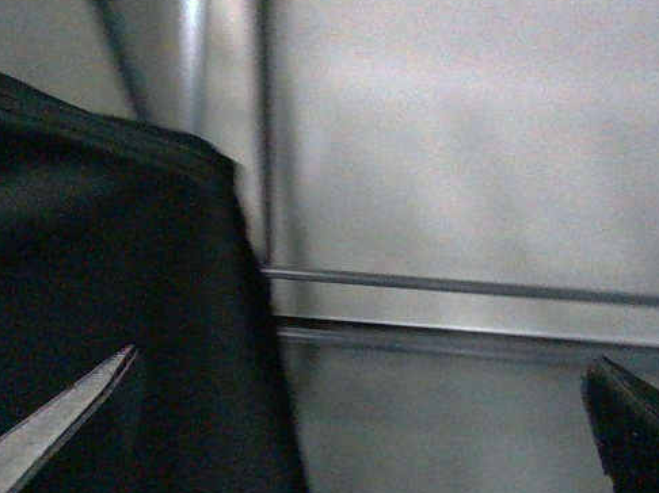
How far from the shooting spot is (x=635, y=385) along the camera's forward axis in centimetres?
8.8

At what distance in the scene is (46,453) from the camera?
0.215 ft

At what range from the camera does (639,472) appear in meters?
0.08

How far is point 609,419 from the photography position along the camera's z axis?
3.60 inches

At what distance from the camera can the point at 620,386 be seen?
89mm

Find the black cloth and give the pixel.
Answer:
[53,329]

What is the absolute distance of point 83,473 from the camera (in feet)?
0.24

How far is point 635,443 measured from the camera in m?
0.09
